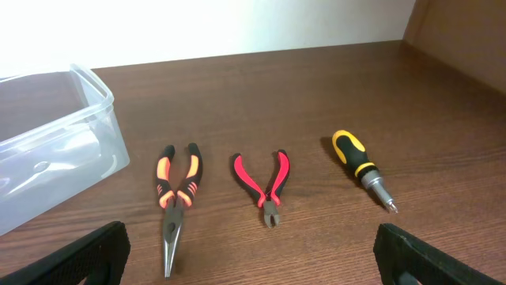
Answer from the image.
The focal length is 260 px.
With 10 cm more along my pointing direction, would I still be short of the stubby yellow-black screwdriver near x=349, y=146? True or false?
True.
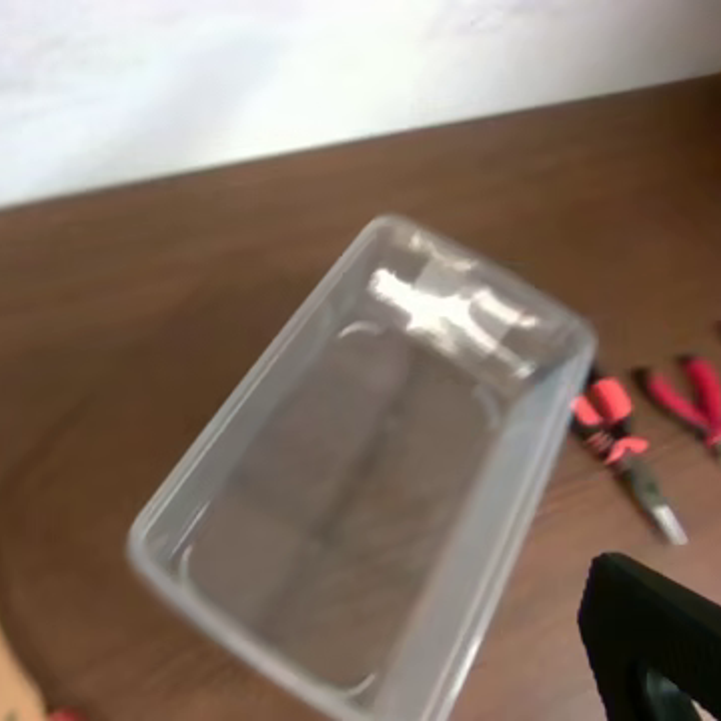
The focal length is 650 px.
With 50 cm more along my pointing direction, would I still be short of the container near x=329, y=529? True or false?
False.
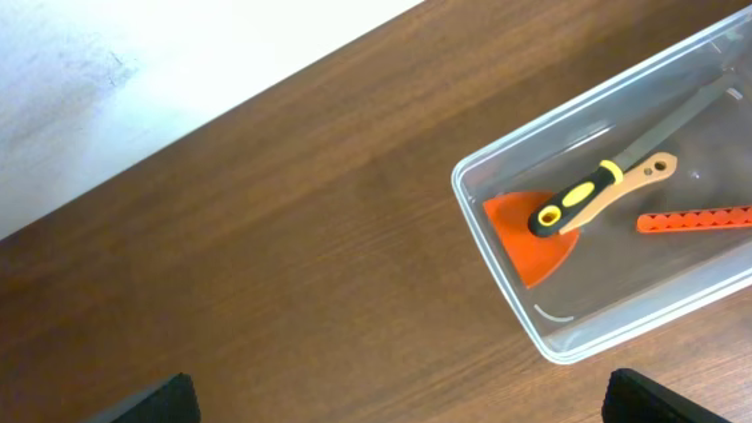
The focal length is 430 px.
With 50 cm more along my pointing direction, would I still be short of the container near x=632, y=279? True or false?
False.
